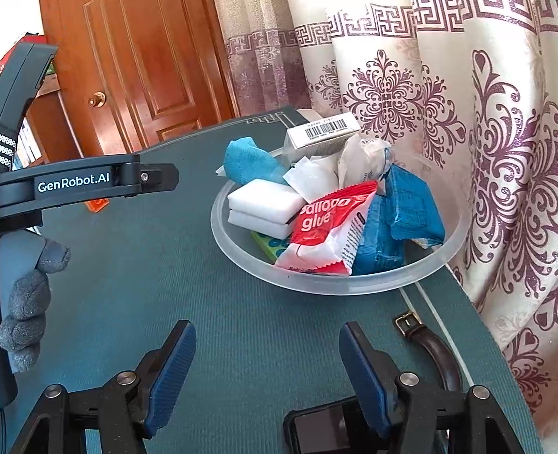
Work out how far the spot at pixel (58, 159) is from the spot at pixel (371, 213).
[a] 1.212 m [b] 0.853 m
[a] 1.212 m
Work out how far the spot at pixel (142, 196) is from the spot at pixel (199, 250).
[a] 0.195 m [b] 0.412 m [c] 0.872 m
[a] 0.195 m
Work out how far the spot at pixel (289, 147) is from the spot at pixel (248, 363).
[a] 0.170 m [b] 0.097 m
[a] 0.170 m
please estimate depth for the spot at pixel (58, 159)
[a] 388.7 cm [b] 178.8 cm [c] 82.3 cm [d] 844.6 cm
[c] 82.3 cm
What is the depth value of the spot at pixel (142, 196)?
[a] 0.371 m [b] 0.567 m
[a] 0.371 m
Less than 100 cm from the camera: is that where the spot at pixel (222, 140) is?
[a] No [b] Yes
[b] Yes
